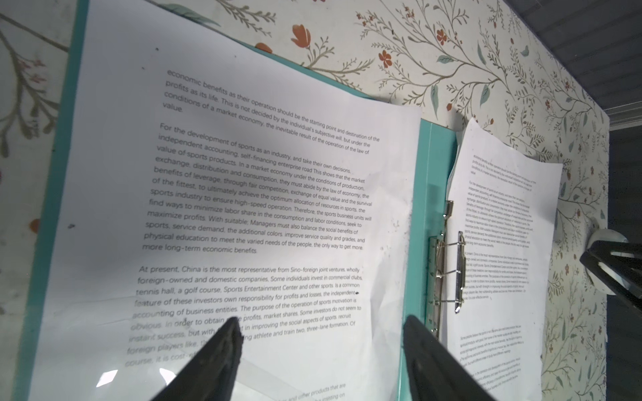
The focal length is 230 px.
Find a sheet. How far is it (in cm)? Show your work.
Position in the image: (237, 204)
Edge pixels: (62, 197), (408, 228)
Size in the image = √((408 − 62)² + (228 − 197)²) = 347 px
Actual size ≈ 21.9 cm
Distance = focal length × actual size ÷ size in the image = 230 × 21.9 ÷ 347 = 14.5 cm
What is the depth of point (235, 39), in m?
0.142
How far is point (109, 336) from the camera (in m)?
0.111
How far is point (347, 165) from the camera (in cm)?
17.8
